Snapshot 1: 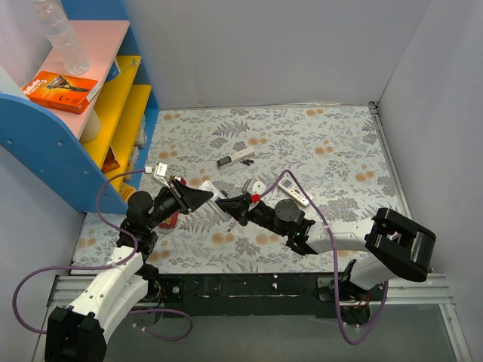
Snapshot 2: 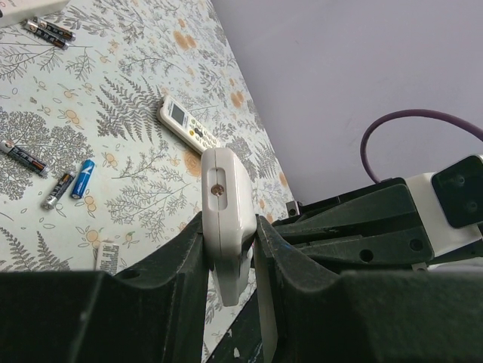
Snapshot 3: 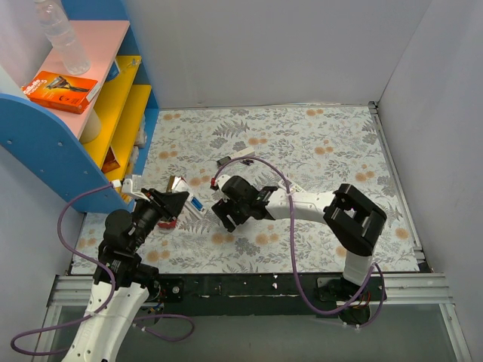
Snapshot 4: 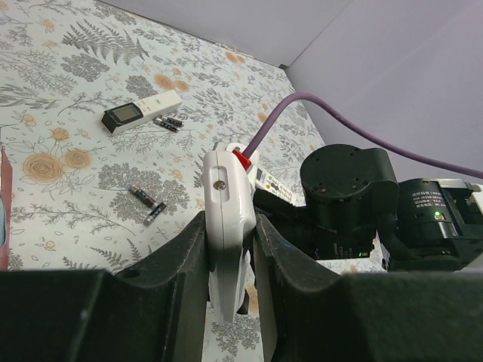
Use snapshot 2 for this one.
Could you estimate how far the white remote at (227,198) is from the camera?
0.114 metres
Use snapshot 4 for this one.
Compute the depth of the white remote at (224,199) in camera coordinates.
0.117 metres
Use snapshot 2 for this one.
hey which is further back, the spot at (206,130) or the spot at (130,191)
The spot at (206,130)
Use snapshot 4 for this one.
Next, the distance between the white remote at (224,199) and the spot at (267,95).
0.721 metres
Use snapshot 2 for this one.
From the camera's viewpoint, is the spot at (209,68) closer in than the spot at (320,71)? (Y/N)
Y
